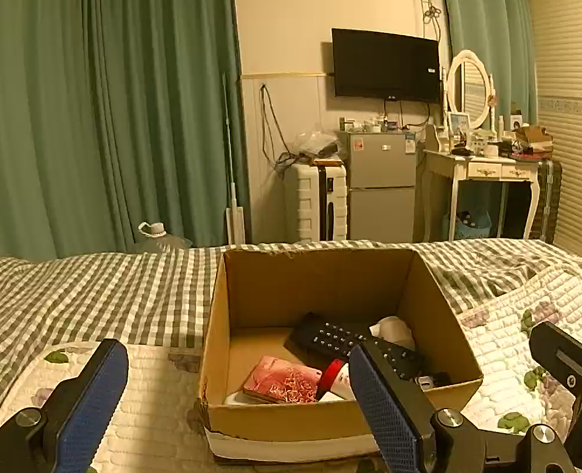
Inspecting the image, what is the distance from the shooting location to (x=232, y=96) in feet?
6.643

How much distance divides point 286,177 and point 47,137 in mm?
1261

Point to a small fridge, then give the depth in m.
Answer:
(381, 184), 1.877 m

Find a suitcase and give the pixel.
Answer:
[318, 201]

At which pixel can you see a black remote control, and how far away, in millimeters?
(335, 337), 365 millimeters

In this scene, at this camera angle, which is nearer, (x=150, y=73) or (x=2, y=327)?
(x=2, y=327)

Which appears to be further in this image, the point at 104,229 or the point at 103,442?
the point at 104,229

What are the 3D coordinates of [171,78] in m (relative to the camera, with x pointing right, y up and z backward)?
(-0.689, 0.966, -1.946)

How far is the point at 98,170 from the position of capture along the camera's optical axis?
6.369 feet

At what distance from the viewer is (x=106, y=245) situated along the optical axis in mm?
1985

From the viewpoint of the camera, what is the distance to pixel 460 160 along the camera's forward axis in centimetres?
179.8

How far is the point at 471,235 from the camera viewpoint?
195.8cm

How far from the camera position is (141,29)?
1820mm

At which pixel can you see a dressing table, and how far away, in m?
[484,177], 1.842 m

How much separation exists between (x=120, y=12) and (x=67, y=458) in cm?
243.5

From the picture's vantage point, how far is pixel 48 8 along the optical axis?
1191 mm

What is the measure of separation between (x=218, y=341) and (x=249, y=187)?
1962 millimetres

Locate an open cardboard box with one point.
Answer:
(250, 294)

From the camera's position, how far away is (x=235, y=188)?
221.4 cm

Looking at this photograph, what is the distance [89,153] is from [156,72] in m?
0.632

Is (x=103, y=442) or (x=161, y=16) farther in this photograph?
(x=161, y=16)

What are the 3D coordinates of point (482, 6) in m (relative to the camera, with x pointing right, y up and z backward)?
(1.406, 1.593, -1.879)
